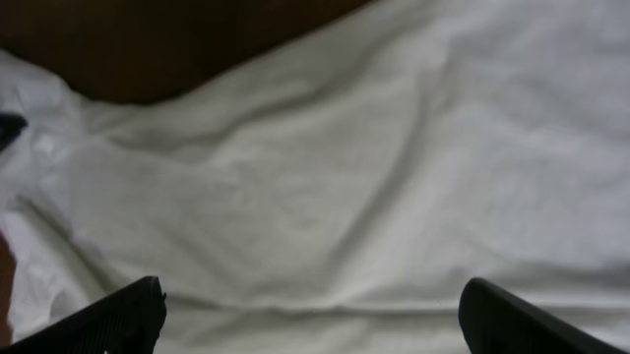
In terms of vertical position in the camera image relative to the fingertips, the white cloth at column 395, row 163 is further up.
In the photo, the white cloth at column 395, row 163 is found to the right of the gripper.
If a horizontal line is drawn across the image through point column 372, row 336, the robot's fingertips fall above it.
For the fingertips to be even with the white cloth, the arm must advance 11.5 centimeters.
